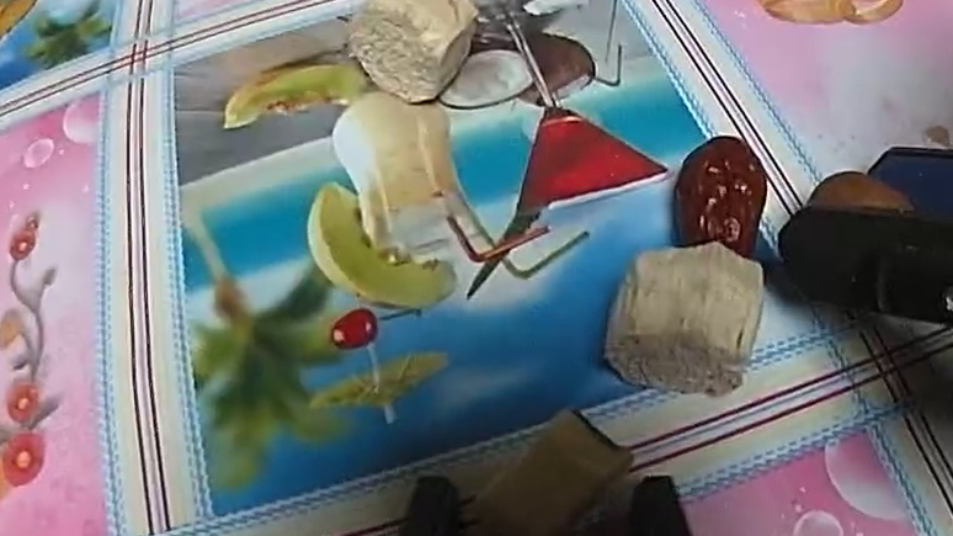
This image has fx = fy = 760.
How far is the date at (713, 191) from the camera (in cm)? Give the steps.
Real span ~ 1.9 cm
Opposite edges: (672, 185), (766, 200)
Span in pixels = sqrt((766 - 672)**2 + (200 - 185)**2) = 95 px
Depth = focal length * real span / span in pixels = 760 * 1.9 / 95 = 15.2 cm
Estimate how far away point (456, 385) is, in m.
0.139
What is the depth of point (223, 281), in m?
0.150
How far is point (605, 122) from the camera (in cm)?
17.2
